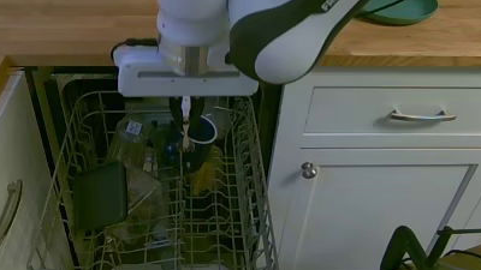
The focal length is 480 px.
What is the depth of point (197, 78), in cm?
66.4
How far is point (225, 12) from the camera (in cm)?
57.5
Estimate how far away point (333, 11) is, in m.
0.46
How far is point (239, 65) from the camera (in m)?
0.51
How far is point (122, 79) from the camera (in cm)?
66.3
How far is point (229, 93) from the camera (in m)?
0.69
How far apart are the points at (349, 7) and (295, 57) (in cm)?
6.9
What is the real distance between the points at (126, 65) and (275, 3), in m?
0.24
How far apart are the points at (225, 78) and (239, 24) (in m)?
0.17
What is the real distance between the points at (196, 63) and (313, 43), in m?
0.17
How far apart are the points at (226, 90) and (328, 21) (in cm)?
23.8
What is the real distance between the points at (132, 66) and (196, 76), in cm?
9.0
